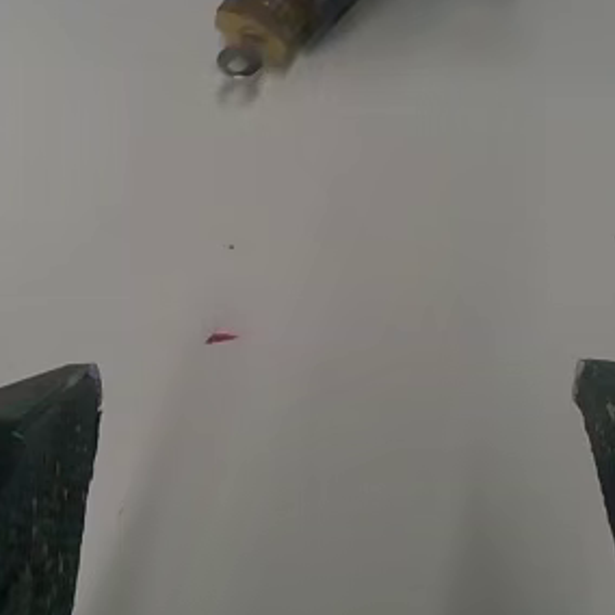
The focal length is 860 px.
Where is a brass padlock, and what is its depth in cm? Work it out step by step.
Pixel: (265, 11)
Edges: (217, 15), (312, 15)
Span in pixels = 312 - 217 = 95 px
Physical span ≈ 2.7 cm
Distance from the camera = focal length × physical span / span in pixels = 860 × 2.7 / 95 = 24.4 cm
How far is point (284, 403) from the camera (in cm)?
18.0
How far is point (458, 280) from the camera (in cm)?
19.4
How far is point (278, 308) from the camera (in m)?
0.197
